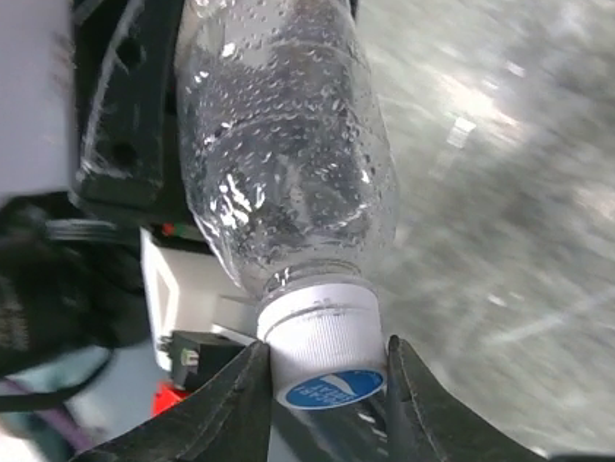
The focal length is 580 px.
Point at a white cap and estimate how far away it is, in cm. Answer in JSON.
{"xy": [323, 329], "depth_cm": 13.5}
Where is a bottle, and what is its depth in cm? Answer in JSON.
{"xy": [287, 164], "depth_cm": 14.3}
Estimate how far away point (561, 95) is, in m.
0.318
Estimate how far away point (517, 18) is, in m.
0.325
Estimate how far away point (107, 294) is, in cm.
25.8
